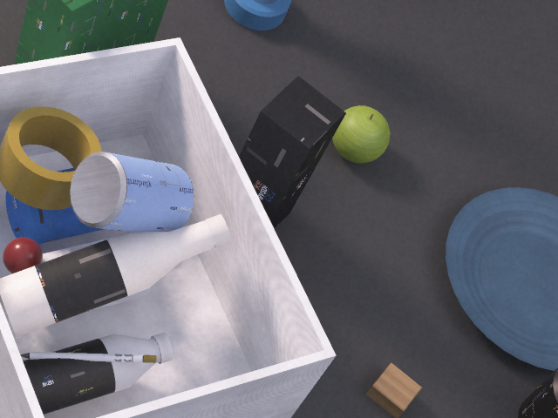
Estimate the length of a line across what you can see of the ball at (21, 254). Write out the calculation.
Actual span ≈ 3.2 cm
Opposite edges: (16, 238), (26, 268)
Apparent span = √((26 − 16)² + (268 − 238)²) = 32 px
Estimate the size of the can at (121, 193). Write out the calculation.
Actual span ≈ 12.6 cm
Opposite edges: (70, 185), (193, 205)
Apparent span = √((193 − 70)² + (205 − 185)²) = 125 px
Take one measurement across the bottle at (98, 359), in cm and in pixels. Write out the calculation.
Actual span ≈ 5.6 cm
Opposite edges: (92, 339), (109, 393)
Apparent span = √((109 − 92)² + (393 − 339)²) = 57 px
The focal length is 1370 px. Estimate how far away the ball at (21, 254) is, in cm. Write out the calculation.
Depth = focal length × actual span ÷ apparent span = 1370 × 3.2 ÷ 32 = 137.0 cm
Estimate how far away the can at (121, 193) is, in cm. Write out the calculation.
Depth = focal length × actual span ÷ apparent span = 1370 × 12.6 ÷ 125 = 138.1 cm
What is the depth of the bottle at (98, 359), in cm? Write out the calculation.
Depth = focal length × actual span ÷ apparent span = 1370 × 5.6 ÷ 57 = 134.6 cm
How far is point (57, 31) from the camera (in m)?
1.448
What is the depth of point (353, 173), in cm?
167.9
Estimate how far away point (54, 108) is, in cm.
144.3
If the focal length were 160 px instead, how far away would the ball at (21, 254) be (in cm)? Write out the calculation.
Depth = focal length × actual span ÷ apparent span = 160 × 3.2 ÷ 32 = 16.0 cm
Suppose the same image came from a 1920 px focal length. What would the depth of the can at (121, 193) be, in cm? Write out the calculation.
Depth = focal length × actual span ÷ apparent span = 1920 × 12.6 ÷ 125 = 193.5 cm
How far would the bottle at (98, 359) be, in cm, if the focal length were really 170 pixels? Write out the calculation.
Depth = focal length × actual span ÷ apparent span = 170 × 5.6 ÷ 57 = 16.7 cm
